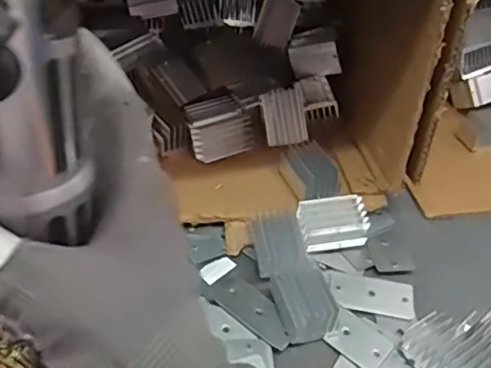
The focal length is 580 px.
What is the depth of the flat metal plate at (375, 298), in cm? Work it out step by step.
Endpoints: (329, 287), (414, 303)
True span ~ 7.3 cm
Apparent span = sqrt((414 - 329)**2 + (303 - 287)**2) = 86 px
Distance = focal length * true span / apparent span = 580 * 7.3 / 86 = 49.2 cm
